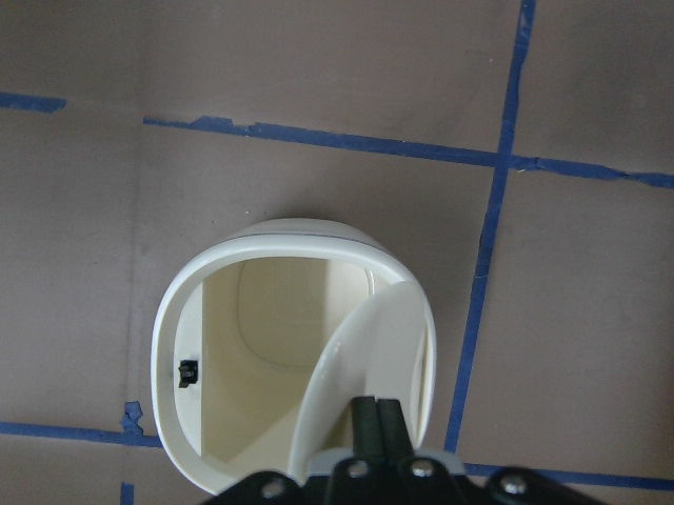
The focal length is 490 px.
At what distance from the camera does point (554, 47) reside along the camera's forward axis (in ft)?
1.088

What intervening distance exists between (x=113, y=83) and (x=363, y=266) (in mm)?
231

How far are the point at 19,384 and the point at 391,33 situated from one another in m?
0.368

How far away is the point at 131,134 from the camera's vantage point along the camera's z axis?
1.098 feet

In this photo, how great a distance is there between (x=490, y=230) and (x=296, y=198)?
0.141 m

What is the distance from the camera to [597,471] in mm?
389

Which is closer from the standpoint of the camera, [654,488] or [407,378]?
[407,378]

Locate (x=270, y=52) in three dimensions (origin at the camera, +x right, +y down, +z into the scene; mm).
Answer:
(-46, -134, 327)

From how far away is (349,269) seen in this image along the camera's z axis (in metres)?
0.346

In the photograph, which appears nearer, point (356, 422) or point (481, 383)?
point (356, 422)

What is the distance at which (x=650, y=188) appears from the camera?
0.351 m

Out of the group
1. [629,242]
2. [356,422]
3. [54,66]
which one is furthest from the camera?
[629,242]

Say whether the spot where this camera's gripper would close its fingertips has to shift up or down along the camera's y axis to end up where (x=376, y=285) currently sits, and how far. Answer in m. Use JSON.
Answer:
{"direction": "up", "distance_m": 0.040}

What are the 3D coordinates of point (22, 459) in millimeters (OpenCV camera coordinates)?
(-242, 158, 372)

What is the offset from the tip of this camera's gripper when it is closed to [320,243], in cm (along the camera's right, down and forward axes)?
(-2.0, -6.2, 5.5)

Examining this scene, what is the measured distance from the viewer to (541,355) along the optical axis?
370 mm

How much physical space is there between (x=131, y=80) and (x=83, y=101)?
0.036 metres

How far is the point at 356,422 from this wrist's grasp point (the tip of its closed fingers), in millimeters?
21

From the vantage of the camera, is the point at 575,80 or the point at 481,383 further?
the point at 481,383

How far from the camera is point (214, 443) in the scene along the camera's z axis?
9.71 inches

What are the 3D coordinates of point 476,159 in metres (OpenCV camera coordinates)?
(0.096, -0.065, 0.344)

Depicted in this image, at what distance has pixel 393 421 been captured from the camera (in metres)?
0.138

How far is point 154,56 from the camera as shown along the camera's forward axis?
0.326 metres

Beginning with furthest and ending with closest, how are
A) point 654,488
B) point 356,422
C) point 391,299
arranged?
point 654,488, point 391,299, point 356,422

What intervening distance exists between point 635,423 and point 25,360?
46.8cm

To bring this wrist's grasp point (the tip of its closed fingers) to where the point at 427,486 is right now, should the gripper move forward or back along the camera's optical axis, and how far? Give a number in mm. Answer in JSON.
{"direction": "back", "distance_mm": 54}

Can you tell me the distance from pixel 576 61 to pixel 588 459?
30.2 cm
